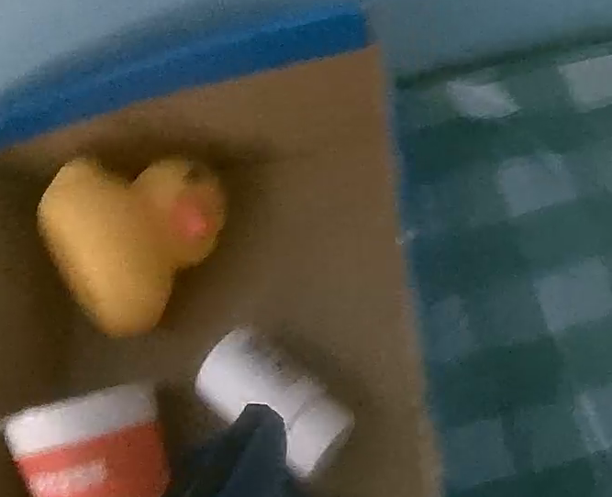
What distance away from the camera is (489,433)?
0.800 ft

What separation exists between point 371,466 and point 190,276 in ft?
0.446

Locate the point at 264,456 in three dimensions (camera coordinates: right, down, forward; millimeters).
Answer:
(-9, 39, 102)

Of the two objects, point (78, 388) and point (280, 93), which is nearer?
point (280, 93)

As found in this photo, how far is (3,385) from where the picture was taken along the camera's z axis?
24.5 centimetres

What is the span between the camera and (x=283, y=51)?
0.661 ft

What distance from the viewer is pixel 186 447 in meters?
0.280

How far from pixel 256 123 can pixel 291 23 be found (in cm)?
6.2

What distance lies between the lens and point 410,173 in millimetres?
288

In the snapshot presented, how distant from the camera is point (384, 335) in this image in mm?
266

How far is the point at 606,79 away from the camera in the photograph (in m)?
0.262

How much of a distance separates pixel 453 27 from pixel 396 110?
0.056 metres

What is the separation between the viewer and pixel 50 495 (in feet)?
0.683

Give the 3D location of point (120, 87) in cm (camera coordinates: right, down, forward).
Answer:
(-8.0, -6.5, 21.9)

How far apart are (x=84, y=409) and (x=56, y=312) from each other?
9.3 centimetres

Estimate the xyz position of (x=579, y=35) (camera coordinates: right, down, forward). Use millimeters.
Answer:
(149, -124, 275)

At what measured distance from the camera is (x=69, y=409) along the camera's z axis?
213 millimetres

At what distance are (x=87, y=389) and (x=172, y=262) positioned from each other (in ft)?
0.357

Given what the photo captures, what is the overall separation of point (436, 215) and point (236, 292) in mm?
110
